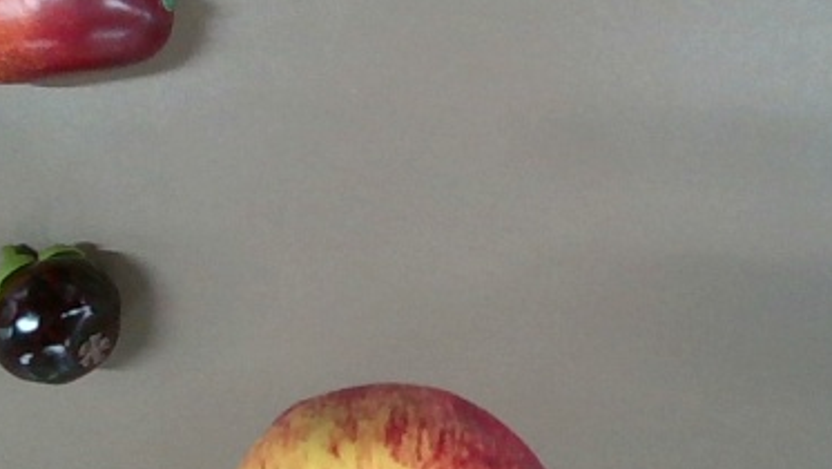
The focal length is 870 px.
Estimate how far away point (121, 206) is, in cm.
42.8
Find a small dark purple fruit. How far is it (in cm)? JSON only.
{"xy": [54, 307], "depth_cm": 39.2}
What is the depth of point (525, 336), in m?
0.444
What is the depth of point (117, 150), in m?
0.423
